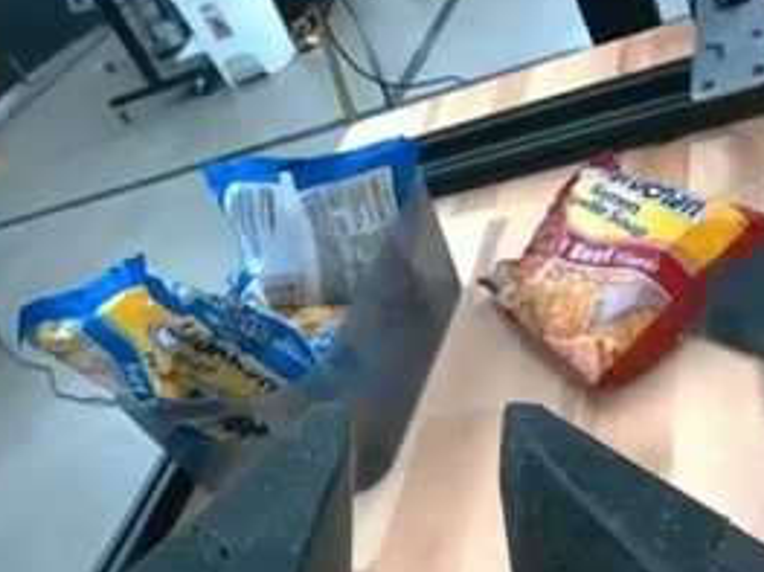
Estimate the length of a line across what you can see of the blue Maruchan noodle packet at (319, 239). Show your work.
Actual span ≈ 8.2 cm
Endpoints: (310, 158), (327, 302)
Span in pixels = √((327 − 310)² + (302 − 158)²) = 145 px
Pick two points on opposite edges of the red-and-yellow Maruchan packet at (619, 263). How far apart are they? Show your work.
Actual span ≈ 10.2 cm
Endpoints: (544, 343), (688, 191)
Span in pixels = √((688 − 544)² + (343 − 191)²) = 209 px
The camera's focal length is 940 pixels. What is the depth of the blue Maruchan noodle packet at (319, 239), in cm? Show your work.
Depth = focal length × actual span ÷ span in pixels = 940 × 8.2 ÷ 145 = 53.2 cm
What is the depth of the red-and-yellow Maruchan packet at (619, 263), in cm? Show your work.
Depth = focal length × actual span ÷ span in pixels = 940 × 10.2 ÷ 209 = 45.9 cm
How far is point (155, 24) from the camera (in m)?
4.621
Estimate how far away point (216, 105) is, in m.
4.241
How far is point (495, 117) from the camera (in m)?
0.703
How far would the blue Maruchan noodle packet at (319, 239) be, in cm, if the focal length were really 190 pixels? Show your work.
Depth = focal length × actual span ÷ span in pixels = 190 × 8.2 ÷ 145 = 10.7 cm
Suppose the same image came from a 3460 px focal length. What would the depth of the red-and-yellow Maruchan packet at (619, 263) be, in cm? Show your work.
Depth = focal length × actual span ÷ span in pixels = 3460 × 10.2 ÷ 209 = 168.9 cm
